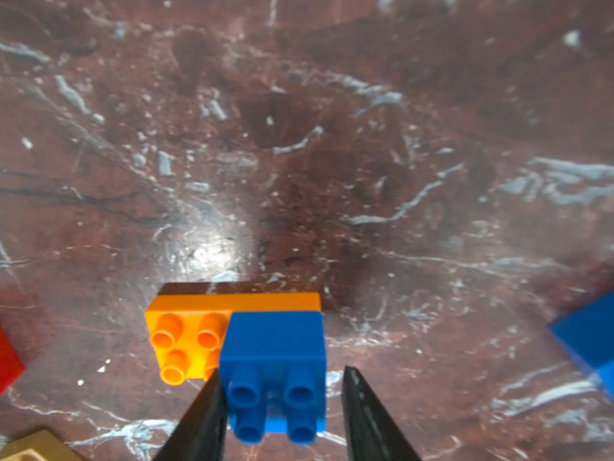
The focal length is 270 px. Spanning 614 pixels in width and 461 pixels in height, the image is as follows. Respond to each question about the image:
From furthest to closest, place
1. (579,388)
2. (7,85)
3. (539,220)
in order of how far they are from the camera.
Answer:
(579,388) → (539,220) → (7,85)

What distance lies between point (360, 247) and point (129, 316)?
9.6 centimetres

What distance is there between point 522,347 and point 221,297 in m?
0.122

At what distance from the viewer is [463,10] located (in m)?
0.072

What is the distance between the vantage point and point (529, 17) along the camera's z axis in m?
0.074

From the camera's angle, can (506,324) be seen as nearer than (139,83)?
No

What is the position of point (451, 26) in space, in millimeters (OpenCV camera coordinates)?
(37, -50, 74)

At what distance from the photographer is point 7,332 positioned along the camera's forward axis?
0.107m

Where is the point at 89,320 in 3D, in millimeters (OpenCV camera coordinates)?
(-91, 35, 106)

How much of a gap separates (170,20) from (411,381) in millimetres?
151

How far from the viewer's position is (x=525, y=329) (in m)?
0.115

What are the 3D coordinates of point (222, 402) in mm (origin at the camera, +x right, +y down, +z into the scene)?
(-26, 49, 82)

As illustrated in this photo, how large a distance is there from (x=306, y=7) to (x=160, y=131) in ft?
0.173

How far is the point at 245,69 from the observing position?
7.5 cm

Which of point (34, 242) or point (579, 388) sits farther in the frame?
point (579, 388)

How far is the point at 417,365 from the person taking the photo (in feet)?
0.397

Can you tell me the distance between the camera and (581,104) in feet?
0.272

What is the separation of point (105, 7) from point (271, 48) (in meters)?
0.045

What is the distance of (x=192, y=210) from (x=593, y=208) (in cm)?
13.1

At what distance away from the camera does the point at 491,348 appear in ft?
0.387

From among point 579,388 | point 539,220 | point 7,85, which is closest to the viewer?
point 7,85

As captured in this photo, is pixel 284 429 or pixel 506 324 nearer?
pixel 284 429

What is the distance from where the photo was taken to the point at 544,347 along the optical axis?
0.119 metres
